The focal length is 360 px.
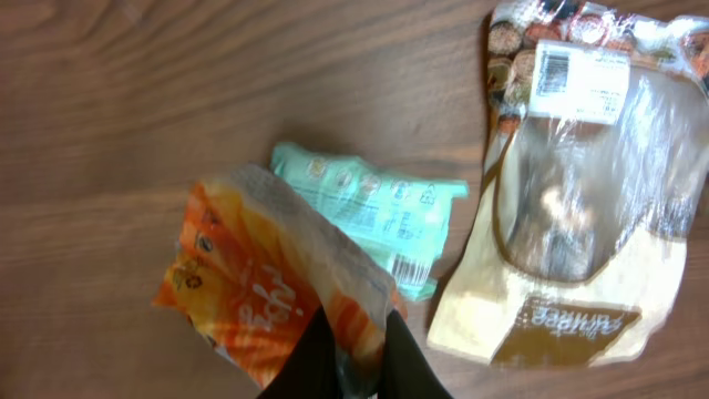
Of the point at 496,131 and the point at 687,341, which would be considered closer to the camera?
the point at 496,131

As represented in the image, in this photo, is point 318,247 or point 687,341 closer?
point 318,247

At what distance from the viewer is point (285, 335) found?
0.096 m

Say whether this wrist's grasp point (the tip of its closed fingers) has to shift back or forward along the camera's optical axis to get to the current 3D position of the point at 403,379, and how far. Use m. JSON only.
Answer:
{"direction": "back", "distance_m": 0.035}

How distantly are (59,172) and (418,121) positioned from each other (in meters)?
0.237

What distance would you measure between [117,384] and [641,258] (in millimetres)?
354

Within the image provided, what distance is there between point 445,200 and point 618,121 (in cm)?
10.2

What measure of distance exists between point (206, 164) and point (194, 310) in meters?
0.147

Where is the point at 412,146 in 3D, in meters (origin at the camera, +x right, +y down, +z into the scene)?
(0.036, -0.035, 0.232)

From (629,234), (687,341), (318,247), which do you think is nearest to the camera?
(318,247)

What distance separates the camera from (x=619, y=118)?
7.68 inches

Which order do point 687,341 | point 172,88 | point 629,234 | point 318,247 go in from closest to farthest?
point 318,247, point 629,234, point 172,88, point 687,341

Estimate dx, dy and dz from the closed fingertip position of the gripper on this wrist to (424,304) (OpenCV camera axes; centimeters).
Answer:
(4.9, 3.8, 15.5)

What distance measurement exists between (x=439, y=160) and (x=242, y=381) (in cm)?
21.0

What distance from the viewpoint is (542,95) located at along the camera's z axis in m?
0.197

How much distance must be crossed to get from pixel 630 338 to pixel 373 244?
17.3cm

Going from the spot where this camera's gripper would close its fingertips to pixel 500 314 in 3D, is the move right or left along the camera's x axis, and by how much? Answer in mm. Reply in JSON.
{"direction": "right", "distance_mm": 88}

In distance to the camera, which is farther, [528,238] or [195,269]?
[528,238]

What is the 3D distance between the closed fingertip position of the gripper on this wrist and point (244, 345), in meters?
0.032

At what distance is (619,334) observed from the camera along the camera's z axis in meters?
0.218

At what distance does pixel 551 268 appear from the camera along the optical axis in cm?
20.6

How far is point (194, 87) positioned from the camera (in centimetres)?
22.6

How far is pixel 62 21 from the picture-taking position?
219 millimetres

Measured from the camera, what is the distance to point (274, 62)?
22.4 cm

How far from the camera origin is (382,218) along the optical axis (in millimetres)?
213

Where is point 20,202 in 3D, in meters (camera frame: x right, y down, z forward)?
(-0.223, 0.001, 0.237)

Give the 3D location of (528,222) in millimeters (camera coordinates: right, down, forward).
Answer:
(103, 13, 213)
